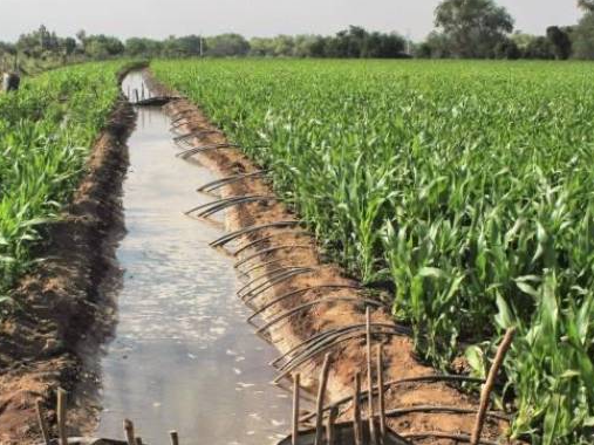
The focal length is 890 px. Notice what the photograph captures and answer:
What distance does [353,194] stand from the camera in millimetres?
6600

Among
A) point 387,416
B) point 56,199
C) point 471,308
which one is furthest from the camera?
point 56,199

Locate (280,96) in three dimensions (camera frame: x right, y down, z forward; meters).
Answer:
(-0.36, -2.71, 19.12)

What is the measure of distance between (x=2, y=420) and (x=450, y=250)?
2680 millimetres

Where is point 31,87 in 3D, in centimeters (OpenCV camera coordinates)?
(-764, -389, 2520)

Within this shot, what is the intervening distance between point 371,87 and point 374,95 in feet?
12.3

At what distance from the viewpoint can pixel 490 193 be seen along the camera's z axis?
6.82 metres

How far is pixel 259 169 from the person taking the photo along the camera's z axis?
40.6 feet

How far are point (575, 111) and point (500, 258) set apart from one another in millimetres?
10798

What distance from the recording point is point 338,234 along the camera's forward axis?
7.54 m

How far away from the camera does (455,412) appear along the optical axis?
13.9 feet

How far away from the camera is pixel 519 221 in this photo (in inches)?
202

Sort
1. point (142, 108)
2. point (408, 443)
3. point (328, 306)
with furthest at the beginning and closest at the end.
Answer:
point (142, 108) → point (328, 306) → point (408, 443)

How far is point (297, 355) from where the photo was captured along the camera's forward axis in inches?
217

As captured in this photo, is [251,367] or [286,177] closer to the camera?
[251,367]

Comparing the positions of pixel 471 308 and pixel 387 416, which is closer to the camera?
pixel 387 416

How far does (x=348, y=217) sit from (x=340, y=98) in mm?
12410

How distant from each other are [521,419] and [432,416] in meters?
0.61

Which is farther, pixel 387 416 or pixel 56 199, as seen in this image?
pixel 56 199

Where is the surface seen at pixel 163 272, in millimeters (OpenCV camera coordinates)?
(-1195, 445, 7885)

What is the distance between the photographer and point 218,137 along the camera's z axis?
1671 centimetres

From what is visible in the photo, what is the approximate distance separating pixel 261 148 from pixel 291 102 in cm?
523

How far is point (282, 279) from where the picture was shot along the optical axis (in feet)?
22.3
